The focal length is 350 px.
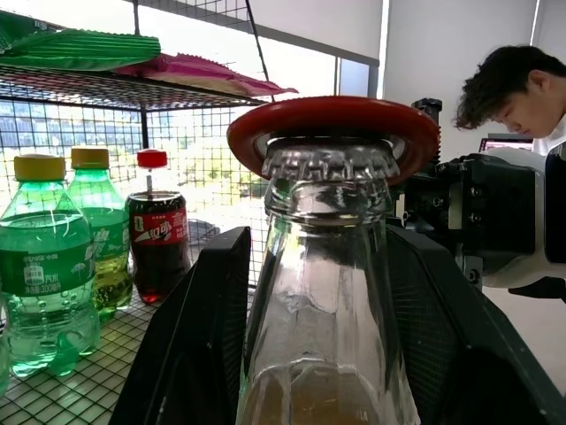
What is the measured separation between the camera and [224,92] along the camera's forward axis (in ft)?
0.922

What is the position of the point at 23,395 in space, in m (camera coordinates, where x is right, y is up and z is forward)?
(-0.178, -0.126, 0.236)

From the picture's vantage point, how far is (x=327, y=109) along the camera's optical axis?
71mm

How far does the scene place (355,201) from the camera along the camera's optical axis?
0.253 feet

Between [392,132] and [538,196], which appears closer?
[392,132]

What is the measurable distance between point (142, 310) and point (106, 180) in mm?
135

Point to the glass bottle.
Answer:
(327, 300)

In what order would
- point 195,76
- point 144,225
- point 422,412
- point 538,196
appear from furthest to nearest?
point 144,225, point 195,76, point 538,196, point 422,412

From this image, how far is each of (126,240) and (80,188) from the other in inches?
2.43

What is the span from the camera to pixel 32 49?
0.139m

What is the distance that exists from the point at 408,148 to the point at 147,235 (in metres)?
0.309

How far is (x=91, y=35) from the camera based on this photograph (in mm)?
156

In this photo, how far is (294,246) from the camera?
82mm

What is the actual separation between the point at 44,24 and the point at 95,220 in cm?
17.6

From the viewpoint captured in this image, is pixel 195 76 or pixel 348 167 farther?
pixel 195 76

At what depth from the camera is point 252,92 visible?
0.291 meters

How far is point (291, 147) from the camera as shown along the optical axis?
0.257ft

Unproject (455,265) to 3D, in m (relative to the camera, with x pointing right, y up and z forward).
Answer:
(0.036, -0.011, 0.073)
